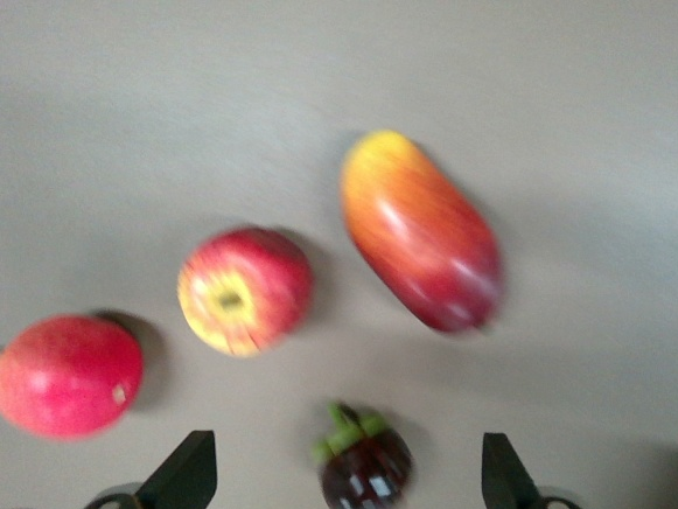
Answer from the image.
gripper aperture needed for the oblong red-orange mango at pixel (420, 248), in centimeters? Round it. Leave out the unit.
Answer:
6
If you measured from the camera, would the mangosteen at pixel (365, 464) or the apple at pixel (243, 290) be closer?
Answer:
apple
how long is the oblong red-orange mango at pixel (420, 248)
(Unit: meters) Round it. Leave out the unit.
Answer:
0.12
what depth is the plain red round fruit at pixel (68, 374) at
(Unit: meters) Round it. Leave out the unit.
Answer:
0.26
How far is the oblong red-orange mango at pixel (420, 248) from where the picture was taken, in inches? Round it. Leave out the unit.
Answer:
9
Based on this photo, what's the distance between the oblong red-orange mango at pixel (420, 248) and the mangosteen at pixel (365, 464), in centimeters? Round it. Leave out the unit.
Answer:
14
